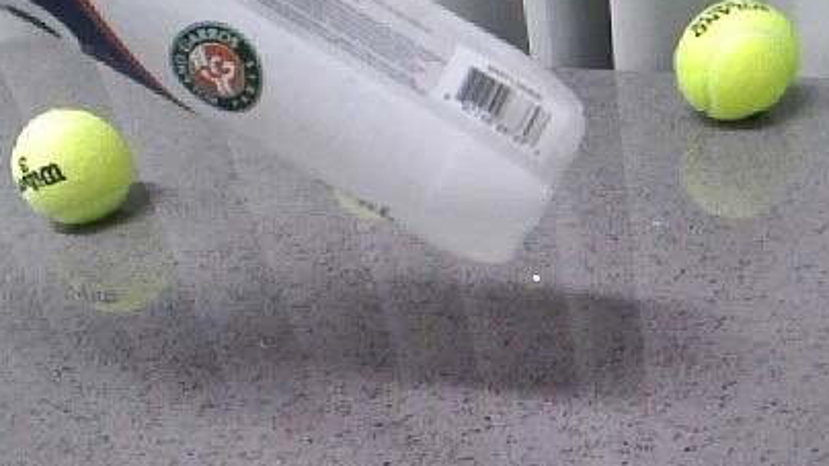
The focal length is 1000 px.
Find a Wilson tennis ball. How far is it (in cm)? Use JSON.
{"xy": [72, 165], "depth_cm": 57.7}
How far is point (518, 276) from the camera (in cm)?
47.9
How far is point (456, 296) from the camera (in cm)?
47.4
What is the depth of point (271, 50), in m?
0.321
